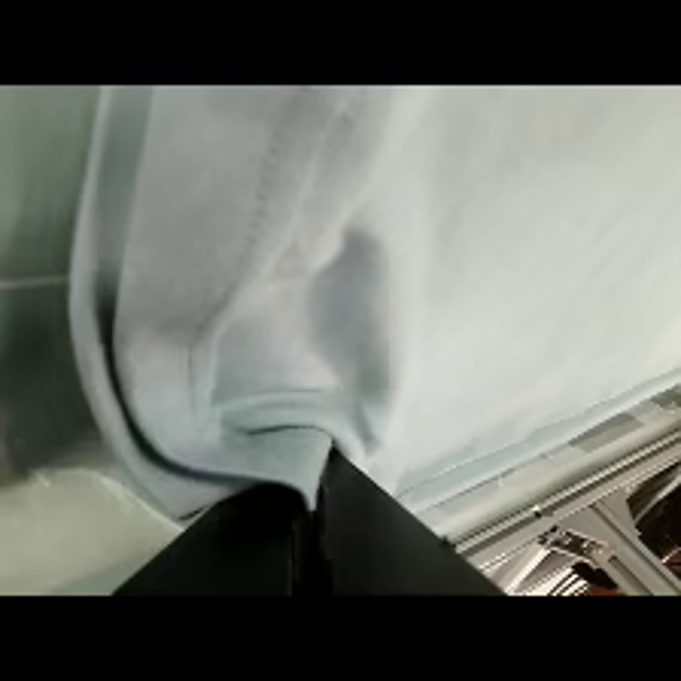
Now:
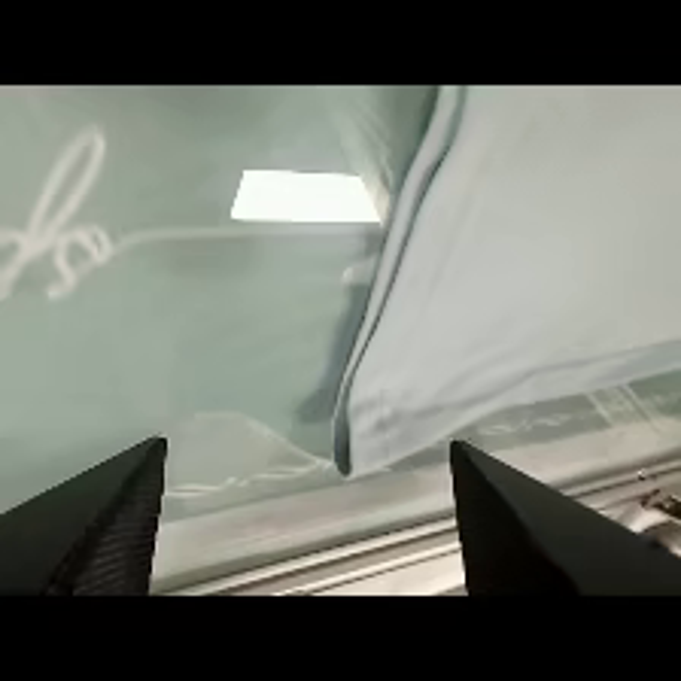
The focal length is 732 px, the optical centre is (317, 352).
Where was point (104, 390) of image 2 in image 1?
out of view
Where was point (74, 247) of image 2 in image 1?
out of view
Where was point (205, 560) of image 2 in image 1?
out of view
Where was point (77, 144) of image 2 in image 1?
out of view
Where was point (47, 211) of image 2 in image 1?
out of view
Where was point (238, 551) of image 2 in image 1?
out of view
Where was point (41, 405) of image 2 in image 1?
out of view
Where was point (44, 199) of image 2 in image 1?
out of view
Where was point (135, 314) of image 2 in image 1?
out of view
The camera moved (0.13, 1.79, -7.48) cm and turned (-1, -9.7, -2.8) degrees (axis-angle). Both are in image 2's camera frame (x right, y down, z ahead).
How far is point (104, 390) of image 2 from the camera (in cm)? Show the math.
In image 1: out of view, so can't triangulate
Estimated depth ≈ 20.3 cm
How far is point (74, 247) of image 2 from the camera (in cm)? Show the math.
In image 1: out of view, so can't triangulate
Estimated depth ≈ 16.5 cm
